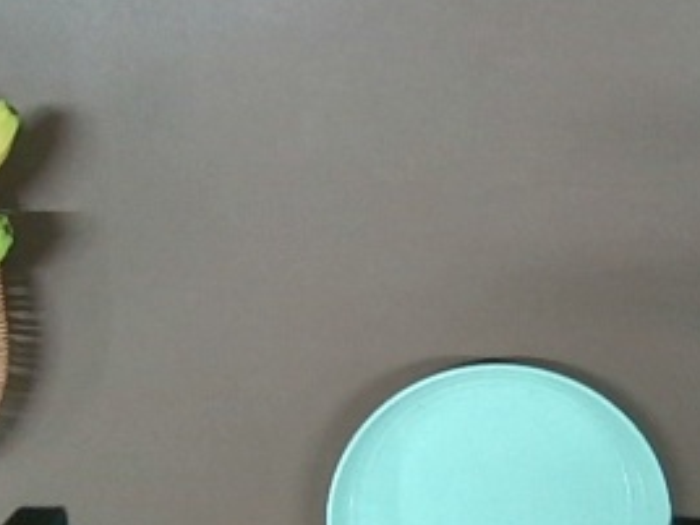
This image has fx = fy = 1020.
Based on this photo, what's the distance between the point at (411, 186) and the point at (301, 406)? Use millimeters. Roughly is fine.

148 mm

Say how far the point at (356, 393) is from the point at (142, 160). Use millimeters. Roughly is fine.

184 mm

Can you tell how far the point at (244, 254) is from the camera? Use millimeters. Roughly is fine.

594 mm

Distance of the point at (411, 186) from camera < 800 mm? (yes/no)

yes

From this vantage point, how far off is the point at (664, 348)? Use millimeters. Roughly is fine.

581 mm

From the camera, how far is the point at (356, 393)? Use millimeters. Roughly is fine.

607 mm

